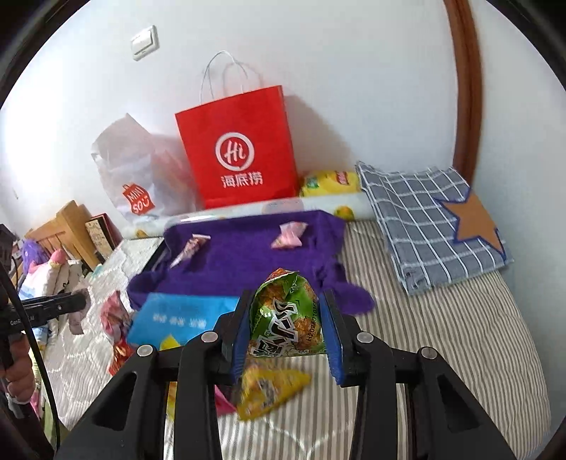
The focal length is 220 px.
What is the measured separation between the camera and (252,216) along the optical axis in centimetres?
42.5

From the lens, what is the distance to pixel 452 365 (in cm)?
16.9

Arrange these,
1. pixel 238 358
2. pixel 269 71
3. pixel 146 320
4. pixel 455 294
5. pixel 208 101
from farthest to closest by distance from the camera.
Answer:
pixel 208 101 → pixel 269 71 → pixel 455 294 → pixel 146 320 → pixel 238 358

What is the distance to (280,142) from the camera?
387mm

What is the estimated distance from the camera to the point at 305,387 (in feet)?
0.642

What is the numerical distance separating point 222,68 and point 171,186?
0.312 metres

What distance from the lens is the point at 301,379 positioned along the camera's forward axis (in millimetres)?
197

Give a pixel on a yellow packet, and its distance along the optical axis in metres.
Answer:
[265,391], 0.157 metres

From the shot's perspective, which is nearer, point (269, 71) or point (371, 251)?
point (371, 251)

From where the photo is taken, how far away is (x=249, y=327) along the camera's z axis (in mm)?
95

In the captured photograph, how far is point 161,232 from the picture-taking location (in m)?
0.470

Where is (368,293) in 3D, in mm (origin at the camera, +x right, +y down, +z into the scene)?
(110, 71, 276)

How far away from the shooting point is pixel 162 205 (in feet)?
1.524

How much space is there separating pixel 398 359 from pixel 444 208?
0.416 meters

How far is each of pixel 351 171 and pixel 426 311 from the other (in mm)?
394

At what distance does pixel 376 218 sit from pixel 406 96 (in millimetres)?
318

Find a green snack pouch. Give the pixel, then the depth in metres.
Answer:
[287,315], 0.101 metres

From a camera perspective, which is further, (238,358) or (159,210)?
(159,210)

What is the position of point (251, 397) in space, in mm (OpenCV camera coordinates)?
(-31, 134, 150)
